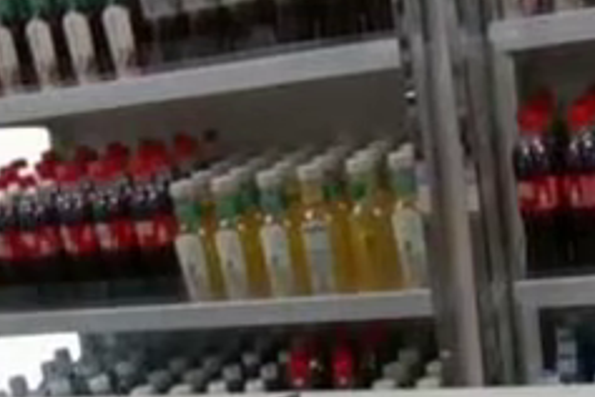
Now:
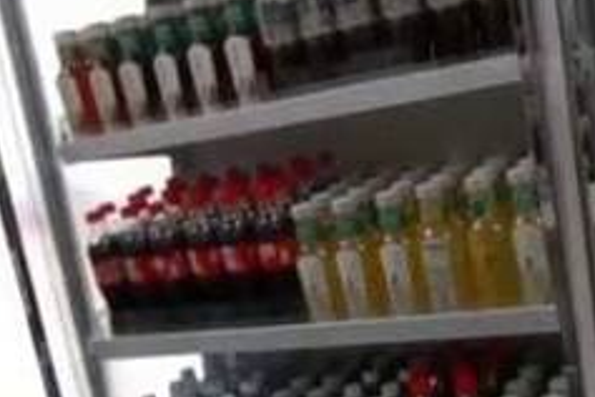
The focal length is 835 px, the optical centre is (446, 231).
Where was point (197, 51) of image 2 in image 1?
[73, 19]
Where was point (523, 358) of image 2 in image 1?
[401, 341]
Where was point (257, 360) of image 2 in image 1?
[135, 340]
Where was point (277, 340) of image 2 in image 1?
[155, 320]
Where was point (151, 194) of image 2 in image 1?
[24, 167]
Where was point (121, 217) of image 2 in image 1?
out of view
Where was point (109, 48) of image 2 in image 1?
out of view
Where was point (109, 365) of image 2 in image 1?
out of view
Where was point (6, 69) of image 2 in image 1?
out of view
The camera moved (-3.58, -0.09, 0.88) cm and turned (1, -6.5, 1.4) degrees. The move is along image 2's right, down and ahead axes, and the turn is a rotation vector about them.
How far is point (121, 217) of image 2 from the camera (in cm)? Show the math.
Same point in image 1: out of view, so can't triangulate
Depth ≈ 147.4 cm
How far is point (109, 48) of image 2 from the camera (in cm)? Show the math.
Same point in image 1: out of view, so can't triangulate
Depth ≈ 143.3 cm
